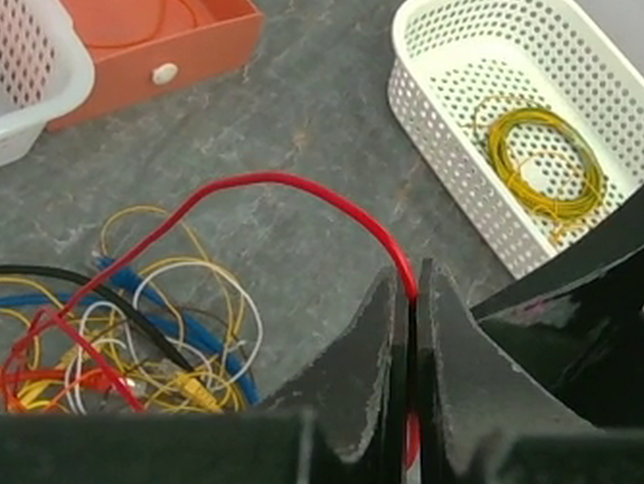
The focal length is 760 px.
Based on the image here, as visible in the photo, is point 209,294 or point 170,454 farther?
point 209,294

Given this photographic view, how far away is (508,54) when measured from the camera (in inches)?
30.43

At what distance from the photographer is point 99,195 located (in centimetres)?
58.4

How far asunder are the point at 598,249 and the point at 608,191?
0.565m

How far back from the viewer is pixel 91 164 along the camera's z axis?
23.39 inches

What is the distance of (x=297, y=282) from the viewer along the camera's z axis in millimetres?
597

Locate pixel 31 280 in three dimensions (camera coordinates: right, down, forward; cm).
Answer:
(-18.9, 2.4, 52.9)

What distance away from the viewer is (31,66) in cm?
54.6

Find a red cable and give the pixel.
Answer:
(278, 178)

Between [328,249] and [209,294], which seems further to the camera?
[328,249]

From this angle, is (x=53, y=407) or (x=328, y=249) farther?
(x=328, y=249)

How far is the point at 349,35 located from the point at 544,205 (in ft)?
0.827

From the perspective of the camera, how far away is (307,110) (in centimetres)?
67.7

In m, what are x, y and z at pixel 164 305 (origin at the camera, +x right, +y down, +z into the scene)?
(-0.106, 0.043, 0.545)

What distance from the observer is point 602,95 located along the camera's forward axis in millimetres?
732

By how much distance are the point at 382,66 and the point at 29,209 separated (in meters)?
0.344

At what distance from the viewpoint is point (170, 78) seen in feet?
2.035

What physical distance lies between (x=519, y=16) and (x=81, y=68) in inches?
17.79
